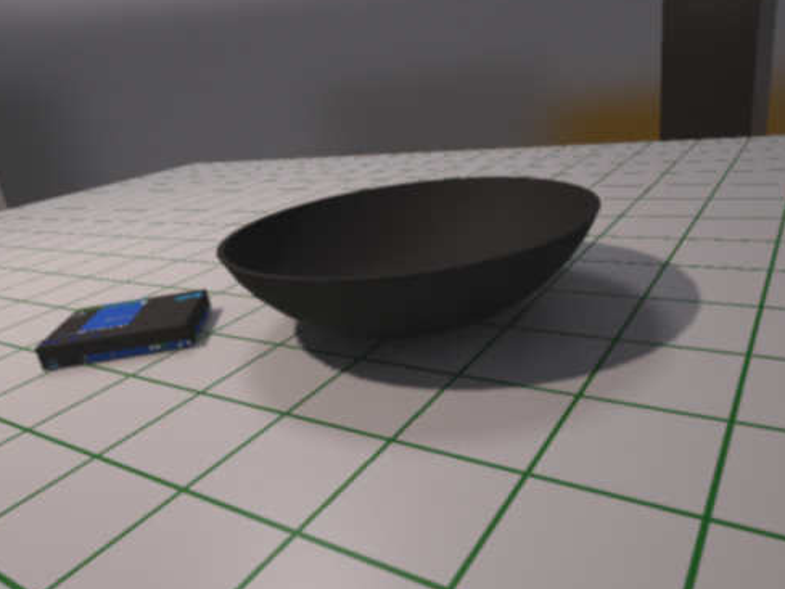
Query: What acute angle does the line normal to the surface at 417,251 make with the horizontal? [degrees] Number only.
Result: 56
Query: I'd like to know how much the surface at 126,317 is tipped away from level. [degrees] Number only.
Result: 0
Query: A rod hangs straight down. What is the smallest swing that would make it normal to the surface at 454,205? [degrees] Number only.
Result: 56
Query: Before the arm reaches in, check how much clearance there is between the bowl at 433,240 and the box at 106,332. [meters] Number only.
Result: 0.034
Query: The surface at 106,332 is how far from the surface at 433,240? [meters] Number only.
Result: 0.175
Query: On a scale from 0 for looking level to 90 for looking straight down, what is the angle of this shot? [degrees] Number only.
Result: 20
